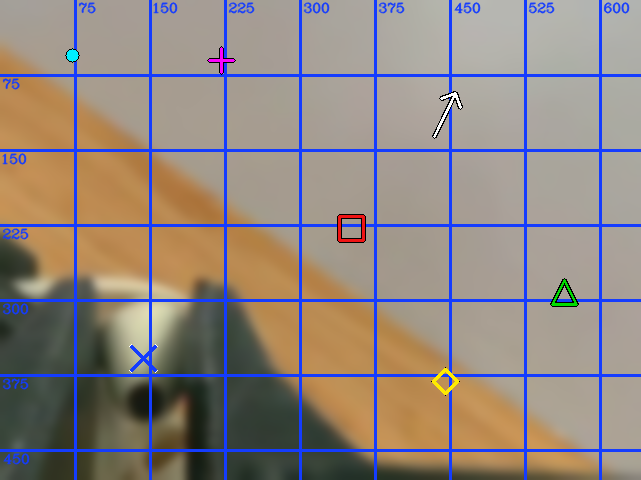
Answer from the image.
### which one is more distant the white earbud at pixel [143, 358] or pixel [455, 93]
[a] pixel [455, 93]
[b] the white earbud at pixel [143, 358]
a

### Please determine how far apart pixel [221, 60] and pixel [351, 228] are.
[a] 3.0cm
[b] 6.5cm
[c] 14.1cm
c

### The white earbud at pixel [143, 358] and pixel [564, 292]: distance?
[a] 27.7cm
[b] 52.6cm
b

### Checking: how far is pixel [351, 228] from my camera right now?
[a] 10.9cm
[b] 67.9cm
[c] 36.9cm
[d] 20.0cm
b

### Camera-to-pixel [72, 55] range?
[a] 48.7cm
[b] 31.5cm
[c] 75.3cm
c

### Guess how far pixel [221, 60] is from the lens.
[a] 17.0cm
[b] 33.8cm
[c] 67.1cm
c

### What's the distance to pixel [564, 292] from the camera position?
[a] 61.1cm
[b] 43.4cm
a

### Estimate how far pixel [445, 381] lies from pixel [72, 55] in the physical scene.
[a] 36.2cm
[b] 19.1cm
a

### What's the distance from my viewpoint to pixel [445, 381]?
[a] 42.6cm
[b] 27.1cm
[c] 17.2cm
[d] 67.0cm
d

